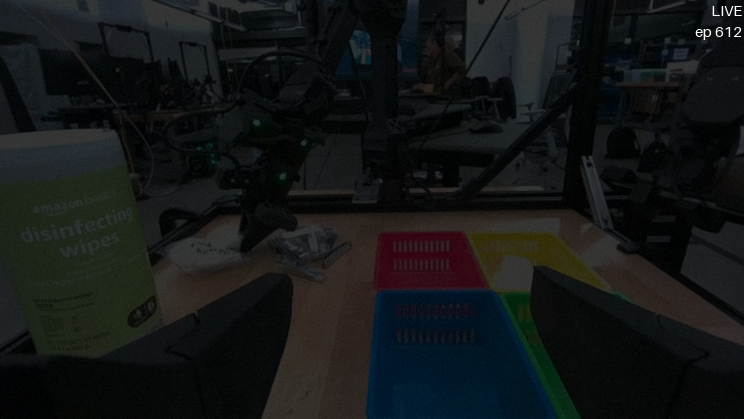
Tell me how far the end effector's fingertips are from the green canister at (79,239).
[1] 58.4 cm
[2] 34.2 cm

2

